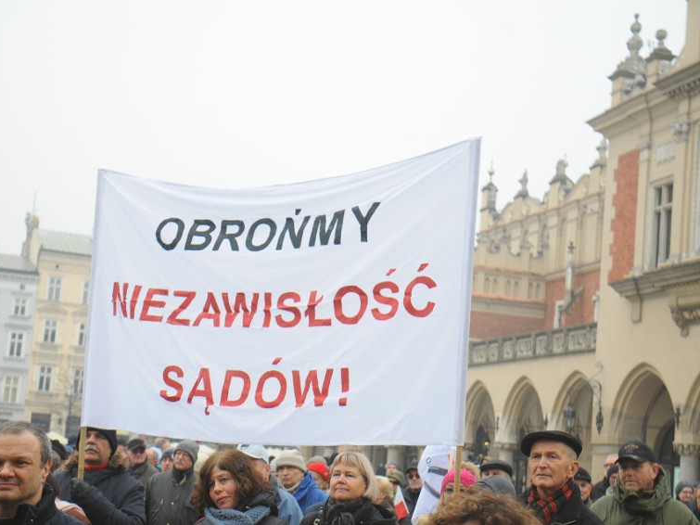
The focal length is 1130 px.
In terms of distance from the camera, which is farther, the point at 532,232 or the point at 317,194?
the point at 532,232

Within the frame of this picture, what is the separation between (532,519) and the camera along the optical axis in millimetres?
2946

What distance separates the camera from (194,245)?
7295mm

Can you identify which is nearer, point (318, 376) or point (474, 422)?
point (318, 376)

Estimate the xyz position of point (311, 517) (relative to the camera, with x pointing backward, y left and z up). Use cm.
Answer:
(-634, 21, -143)

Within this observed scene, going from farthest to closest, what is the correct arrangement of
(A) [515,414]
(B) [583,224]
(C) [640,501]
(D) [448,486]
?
(B) [583,224] > (A) [515,414] > (D) [448,486] > (C) [640,501]

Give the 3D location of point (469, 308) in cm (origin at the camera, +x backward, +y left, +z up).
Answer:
(-648, -69, -26)

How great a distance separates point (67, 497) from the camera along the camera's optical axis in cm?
710

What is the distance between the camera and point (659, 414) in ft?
88.5

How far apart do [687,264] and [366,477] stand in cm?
1856

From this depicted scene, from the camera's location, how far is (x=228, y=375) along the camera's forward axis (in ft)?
22.5

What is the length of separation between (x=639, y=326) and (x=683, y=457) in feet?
11.1

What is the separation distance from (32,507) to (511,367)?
30.6 metres

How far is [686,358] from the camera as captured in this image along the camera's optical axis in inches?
944

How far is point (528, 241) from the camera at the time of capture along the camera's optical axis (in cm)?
5390

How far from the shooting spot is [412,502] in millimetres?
11484

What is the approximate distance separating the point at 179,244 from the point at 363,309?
139 centimetres

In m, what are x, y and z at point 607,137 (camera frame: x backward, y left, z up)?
(-28.38, -6.48, 3.14)

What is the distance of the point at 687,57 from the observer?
977 inches

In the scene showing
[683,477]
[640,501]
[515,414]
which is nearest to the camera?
[640,501]

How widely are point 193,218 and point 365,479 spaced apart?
2.17 metres

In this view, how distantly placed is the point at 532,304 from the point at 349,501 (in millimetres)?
43497

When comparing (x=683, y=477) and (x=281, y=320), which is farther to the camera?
(x=683, y=477)
